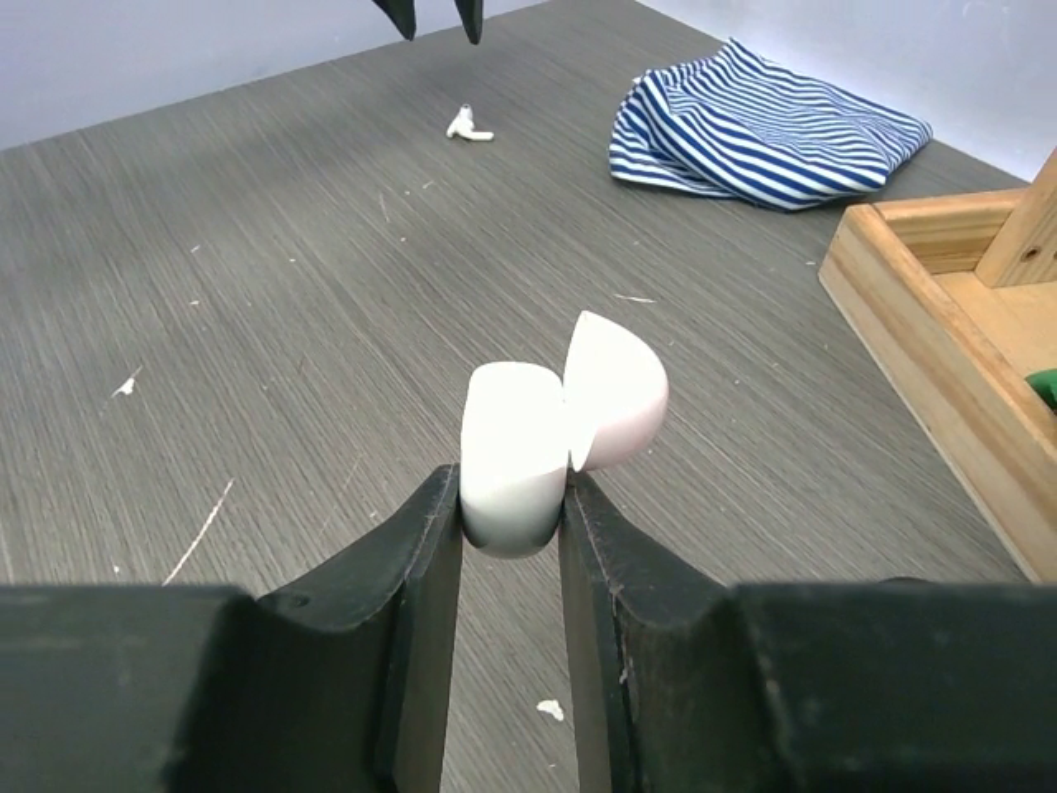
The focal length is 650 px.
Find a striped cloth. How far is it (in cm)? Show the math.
Location: (732, 124)
Opposite edges: (625, 100), (908, 156)
Size in pixels = sqrt((908 - 625)^2 + (156 - 100)^2) = 288 px
Actual size ≈ 21.0 cm
Distance from the camera = focal length * actual size / size in pixels = 650 * 21.0 / 288 = 47.4 cm
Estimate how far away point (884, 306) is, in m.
0.346
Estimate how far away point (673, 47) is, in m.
0.630
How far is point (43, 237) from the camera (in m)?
0.439
